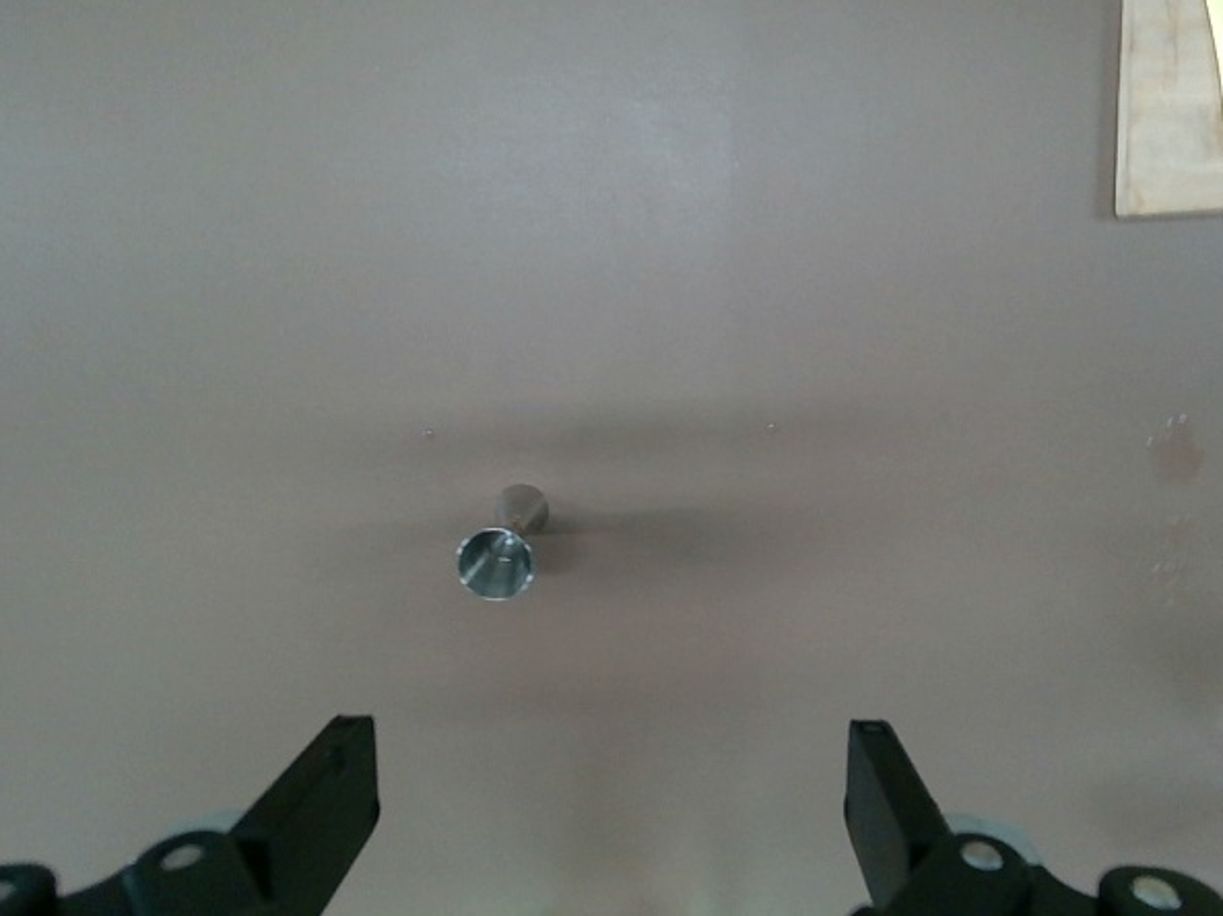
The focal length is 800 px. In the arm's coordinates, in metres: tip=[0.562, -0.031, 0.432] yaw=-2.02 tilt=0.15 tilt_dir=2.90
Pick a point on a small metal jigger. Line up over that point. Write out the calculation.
Small metal jigger: at (498, 558)
Going straight down, the gripper lands at: (633, 373)
Gap right in the picture: about -0.088 m
Gap up in the picture: about -0.098 m
Picture right, in the arm's axes = (cos(yaw), sin(yaw)) = (cos(-2.02), sin(-2.02)) = (-0.434, -0.901)
Picture up, in the arm's axes = (-sin(yaw), cos(yaw)) = (0.901, -0.434)
Move = gap right * picture right + gap up * picture up = -0.088 * (-0.434, -0.901) + (-0.098) * (0.901, -0.434) = (-0.050, 0.122) m
Goal = tip + move = (0.562, -0.031) + (-0.050, 0.122) = (0.512, 0.091) m
Length of the move = sqrt((-0.050)^2 + 0.122^2) = 0.132 m
Lined up to begin with (within 0.02 m)? 0.132 >= 0.02, so no
